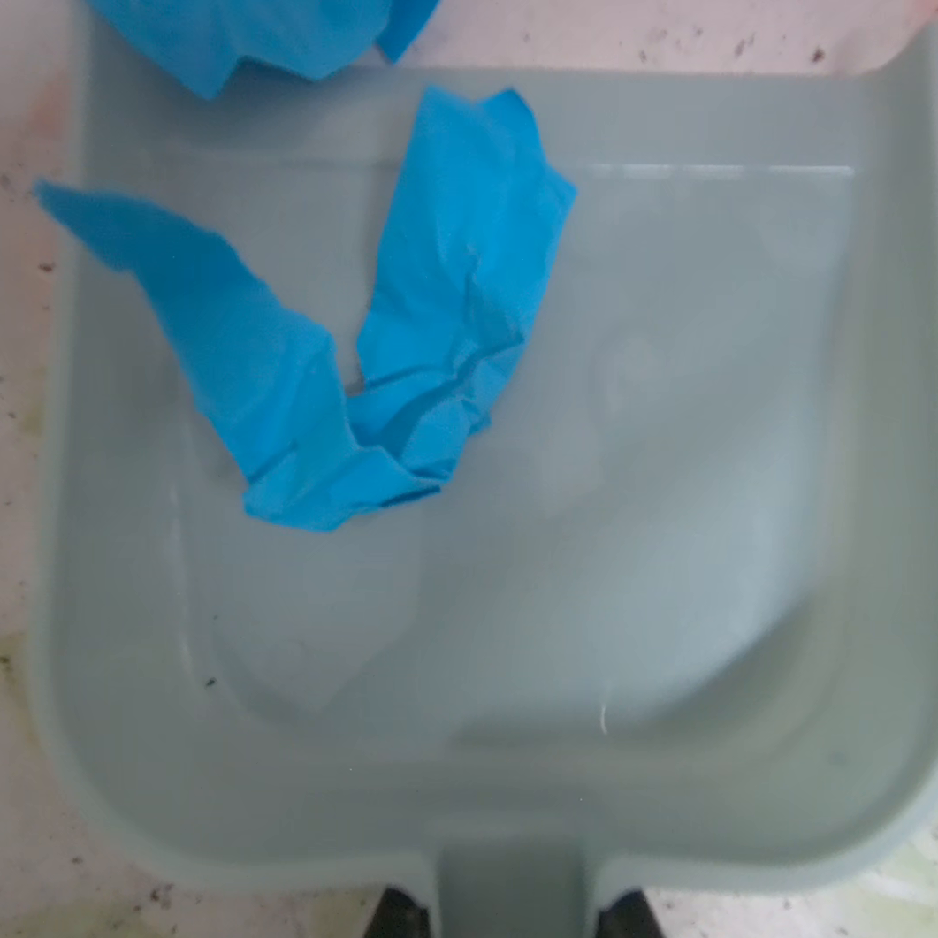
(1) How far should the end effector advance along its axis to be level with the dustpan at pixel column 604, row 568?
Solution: 0.9 inches
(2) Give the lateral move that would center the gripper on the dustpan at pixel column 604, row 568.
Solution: right by 0.6 inches
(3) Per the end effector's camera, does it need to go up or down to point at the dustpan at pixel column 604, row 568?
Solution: up
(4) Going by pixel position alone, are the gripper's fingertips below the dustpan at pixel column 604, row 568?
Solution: yes
